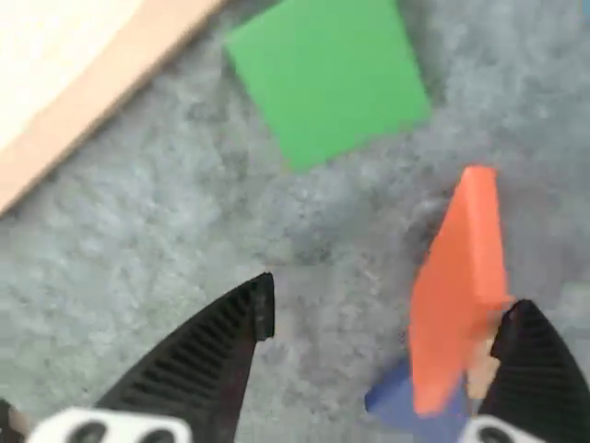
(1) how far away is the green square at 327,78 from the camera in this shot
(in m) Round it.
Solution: Around 0.09 meters.
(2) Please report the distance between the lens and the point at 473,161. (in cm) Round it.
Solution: The point at 473,161 sits about 11 centimeters away.
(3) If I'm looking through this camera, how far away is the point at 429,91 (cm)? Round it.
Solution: Around 10 centimeters.
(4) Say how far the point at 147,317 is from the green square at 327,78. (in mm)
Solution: 104 millimeters or so.
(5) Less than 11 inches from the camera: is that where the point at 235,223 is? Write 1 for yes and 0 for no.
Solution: 1
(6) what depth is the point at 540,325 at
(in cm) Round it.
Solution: Maybe 10 centimeters.
